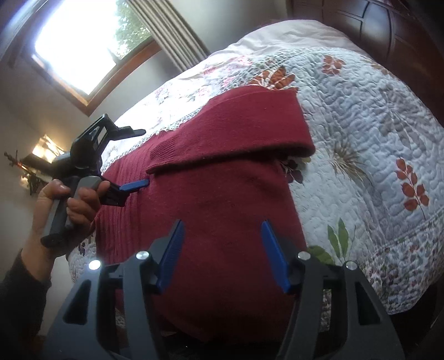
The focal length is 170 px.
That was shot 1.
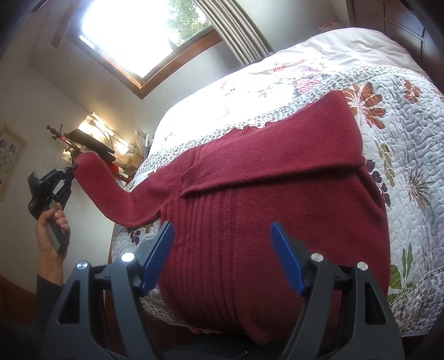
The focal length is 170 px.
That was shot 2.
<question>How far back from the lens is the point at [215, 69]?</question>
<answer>162.5 cm</answer>
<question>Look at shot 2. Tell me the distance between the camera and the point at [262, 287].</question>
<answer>20.6 cm</answer>
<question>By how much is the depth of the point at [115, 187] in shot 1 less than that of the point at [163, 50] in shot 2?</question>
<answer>125.7 cm</answer>
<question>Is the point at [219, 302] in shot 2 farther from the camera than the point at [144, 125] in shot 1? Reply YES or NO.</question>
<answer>NO</answer>
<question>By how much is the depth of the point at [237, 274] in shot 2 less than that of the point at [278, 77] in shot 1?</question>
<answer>11.9 cm</answer>
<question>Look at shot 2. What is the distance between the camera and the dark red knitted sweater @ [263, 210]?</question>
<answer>25.4 cm</answer>
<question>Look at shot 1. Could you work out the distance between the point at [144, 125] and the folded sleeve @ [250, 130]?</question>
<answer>93.8 cm</answer>
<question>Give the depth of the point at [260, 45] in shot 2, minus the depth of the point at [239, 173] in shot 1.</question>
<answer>100.7 cm</answer>
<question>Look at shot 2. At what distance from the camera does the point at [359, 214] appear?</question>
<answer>18.0 cm</answer>
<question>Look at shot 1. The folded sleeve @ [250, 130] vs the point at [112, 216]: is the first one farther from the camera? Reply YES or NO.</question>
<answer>NO</answer>
